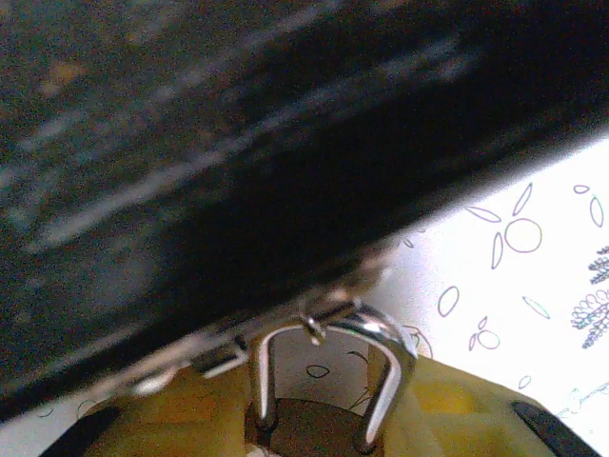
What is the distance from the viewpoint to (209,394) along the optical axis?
0.235ft

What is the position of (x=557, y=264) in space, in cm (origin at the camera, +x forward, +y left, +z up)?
(9.4, -6.4, -0.9)

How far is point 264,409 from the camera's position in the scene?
3.36 inches

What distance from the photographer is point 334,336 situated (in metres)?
0.101

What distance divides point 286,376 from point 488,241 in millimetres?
65

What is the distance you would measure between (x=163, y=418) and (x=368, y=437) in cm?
4.2

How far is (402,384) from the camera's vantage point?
69 mm

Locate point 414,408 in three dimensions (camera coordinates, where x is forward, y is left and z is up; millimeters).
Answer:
(64, -19, -31)

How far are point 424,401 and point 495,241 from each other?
0.154 ft

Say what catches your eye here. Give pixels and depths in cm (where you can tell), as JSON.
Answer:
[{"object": "tin", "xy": [238, 143]}, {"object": "padlock", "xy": [312, 440], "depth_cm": 8.6}]

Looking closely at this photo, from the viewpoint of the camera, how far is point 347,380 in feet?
0.328

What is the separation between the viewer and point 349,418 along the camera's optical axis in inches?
3.80

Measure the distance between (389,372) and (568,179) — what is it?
70 millimetres

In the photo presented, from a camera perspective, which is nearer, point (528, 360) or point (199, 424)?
point (199, 424)

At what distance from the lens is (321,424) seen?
9.0 cm

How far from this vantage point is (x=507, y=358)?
9.5cm

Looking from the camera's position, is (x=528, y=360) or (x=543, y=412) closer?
(x=543, y=412)
